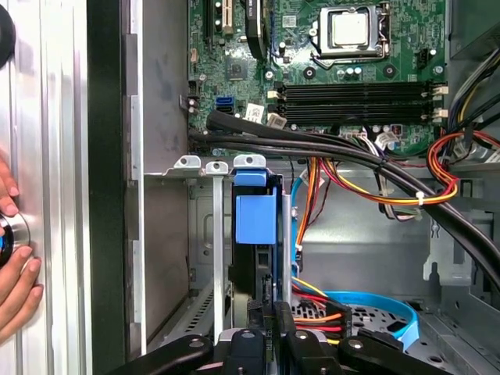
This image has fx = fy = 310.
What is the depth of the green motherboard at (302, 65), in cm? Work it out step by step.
Actual span ≈ 24.8 cm
Edge pixels: (190, 65), (444, 65)
Span in the image = 444 - 190 = 254 px
Depth = focal length × actual span / span in the image = 310 × 24.8 / 254 = 30.3 cm
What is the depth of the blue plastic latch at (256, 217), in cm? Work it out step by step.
Actual span ≈ 2.6 cm
Edge pixels: (256, 195), (256, 244)
Span in the image = 244 - 195 = 49 px
Depth = focal length × actual span / span in the image = 310 × 2.6 / 49 = 16.4 cm
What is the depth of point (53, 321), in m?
0.361
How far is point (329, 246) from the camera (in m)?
0.323
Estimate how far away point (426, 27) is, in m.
0.292
